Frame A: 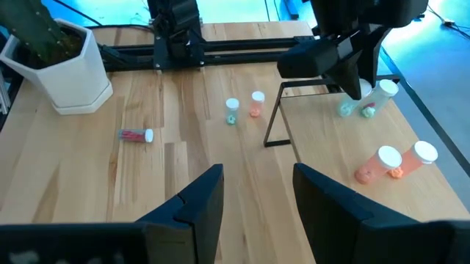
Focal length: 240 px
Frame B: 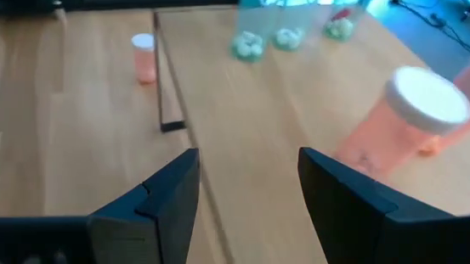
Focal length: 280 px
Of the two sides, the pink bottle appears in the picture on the left.
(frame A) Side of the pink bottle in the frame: right.
